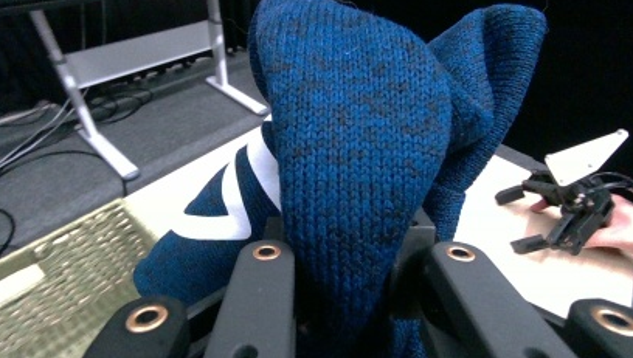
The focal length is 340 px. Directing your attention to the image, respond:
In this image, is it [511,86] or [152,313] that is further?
[511,86]

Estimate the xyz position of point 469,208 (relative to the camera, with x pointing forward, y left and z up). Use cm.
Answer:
(52.7, -23.9, -4.6)

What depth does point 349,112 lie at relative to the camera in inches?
3.04

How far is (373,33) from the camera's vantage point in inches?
3.34

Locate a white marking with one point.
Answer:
(235, 205)

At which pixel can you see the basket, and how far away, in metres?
(55, 279), 0.322 metres

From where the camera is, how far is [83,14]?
156.3cm

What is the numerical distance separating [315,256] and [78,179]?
169.4 centimetres

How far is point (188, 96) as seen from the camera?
196.4 centimetres

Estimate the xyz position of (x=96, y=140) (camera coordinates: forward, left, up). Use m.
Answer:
(1.567, 1.034, 0.183)

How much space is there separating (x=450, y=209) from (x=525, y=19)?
0.203ft

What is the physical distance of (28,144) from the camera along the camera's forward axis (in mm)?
1541

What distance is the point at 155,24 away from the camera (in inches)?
75.08

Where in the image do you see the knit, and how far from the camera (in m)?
[357,148], 0.075 m

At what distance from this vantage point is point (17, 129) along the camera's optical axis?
1612 millimetres

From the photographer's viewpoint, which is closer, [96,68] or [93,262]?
[93,262]

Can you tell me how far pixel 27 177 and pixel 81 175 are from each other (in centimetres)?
21.4

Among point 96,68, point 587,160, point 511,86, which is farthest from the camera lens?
point 96,68

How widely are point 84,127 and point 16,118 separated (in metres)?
0.462

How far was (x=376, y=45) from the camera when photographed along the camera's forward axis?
0.272 ft
